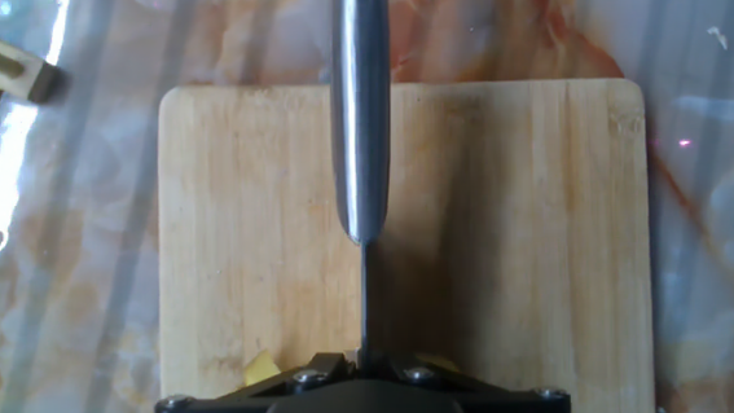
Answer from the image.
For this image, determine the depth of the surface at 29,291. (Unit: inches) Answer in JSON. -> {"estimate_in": 11.6}
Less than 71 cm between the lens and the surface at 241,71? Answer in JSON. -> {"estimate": true}
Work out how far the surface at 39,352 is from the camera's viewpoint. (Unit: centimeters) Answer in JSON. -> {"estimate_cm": 29.3}
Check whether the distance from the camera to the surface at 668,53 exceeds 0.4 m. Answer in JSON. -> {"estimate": false}
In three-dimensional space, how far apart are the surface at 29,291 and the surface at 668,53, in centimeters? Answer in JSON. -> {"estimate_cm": 34.5}
